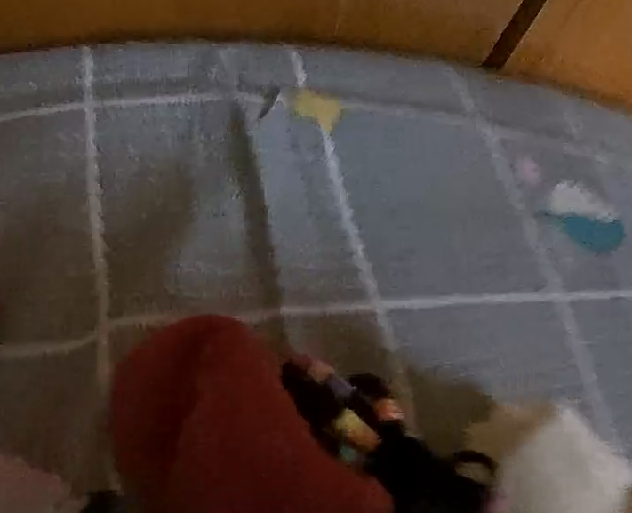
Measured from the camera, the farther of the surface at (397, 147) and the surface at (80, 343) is the surface at (397, 147).
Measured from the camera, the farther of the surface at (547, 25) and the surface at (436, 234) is the surface at (547, 25).
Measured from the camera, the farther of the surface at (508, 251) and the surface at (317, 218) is the surface at (508, 251).
